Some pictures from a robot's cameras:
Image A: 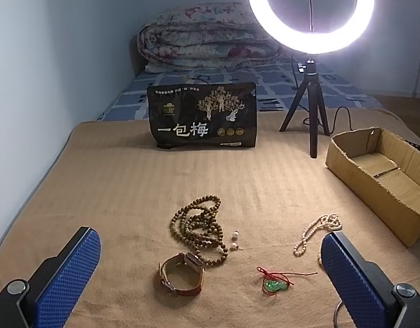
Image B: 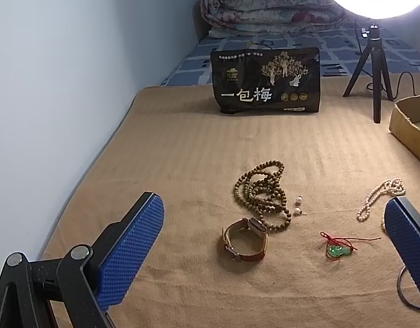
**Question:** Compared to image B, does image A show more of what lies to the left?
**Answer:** no

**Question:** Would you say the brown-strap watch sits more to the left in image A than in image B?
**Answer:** yes

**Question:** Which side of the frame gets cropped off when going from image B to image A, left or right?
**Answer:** left

